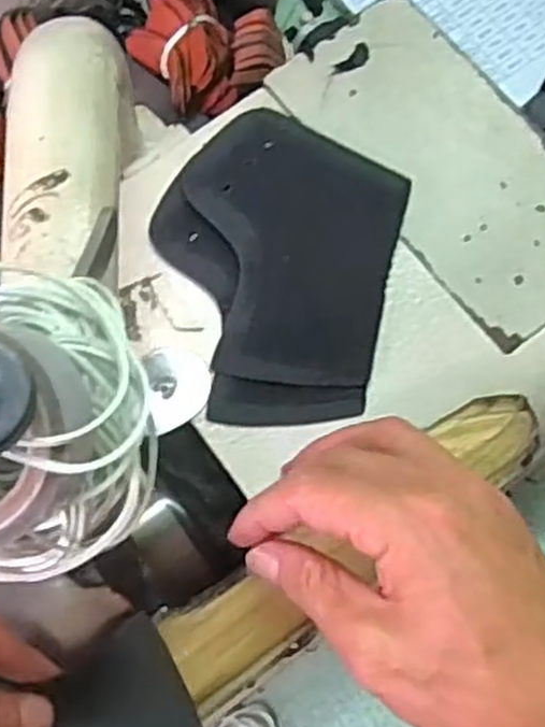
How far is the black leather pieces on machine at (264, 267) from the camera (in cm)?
38.4
